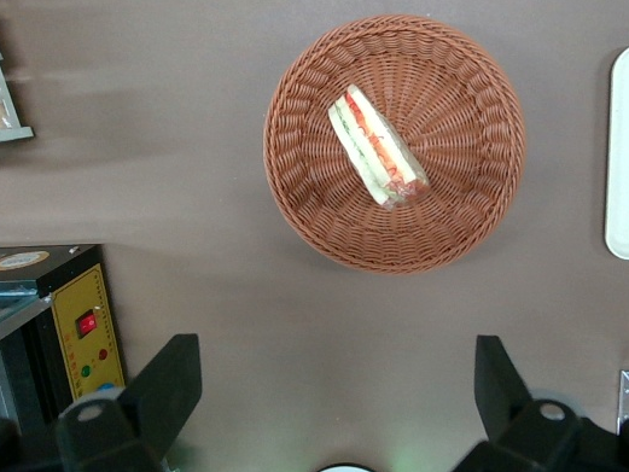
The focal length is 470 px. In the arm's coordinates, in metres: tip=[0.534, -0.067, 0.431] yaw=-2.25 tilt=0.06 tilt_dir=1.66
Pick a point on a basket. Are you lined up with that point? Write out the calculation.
Basket: pixel (449, 100)
Spot straight below the gripper: (375, 180)
Offset right in the picture ≈ 0.084 m
Offset up in the picture ≈ 0.076 m
Picture right, in the arm's axes = (cos(yaw), sin(yaw)) = (cos(-2.25), sin(-2.25)) = (-0.628, -0.778)
Picture up, in the arm's axes = (-sin(yaw), cos(yaw)) = (0.778, -0.628)
Move = offset right * picture right + offset up * picture up = 0.084 * (-0.628, -0.778) + 0.076 * (0.778, -0.628) = (0.006, -0.113) m
New position = tip + move = (0.534, -0.067) + (0.006, -0.113) = (0.540, -0.180) m
Length of the move = sqrt(0.006^2 + (-0.113)^2) = 0.113 m
Lined up (within 0.02 m)? 0.113 >= 0.02, so no
